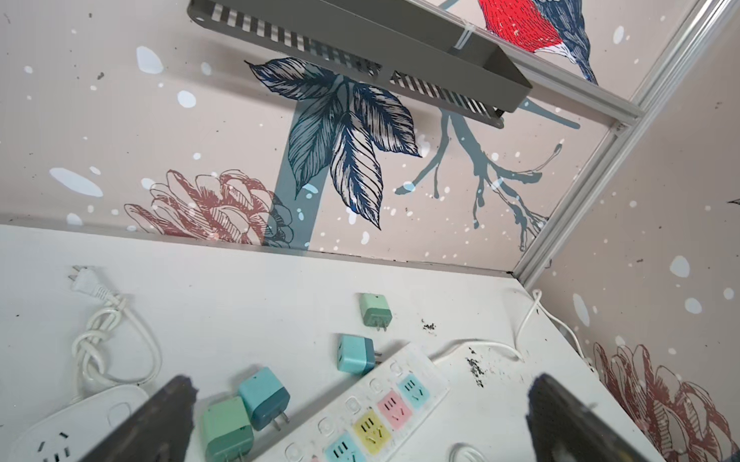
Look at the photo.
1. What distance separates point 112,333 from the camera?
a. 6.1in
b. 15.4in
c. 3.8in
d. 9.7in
b
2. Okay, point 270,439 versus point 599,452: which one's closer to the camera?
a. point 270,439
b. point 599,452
b
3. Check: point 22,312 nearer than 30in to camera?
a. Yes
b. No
a
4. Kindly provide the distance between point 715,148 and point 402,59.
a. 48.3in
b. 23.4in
b
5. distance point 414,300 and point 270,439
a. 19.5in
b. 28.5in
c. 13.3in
c
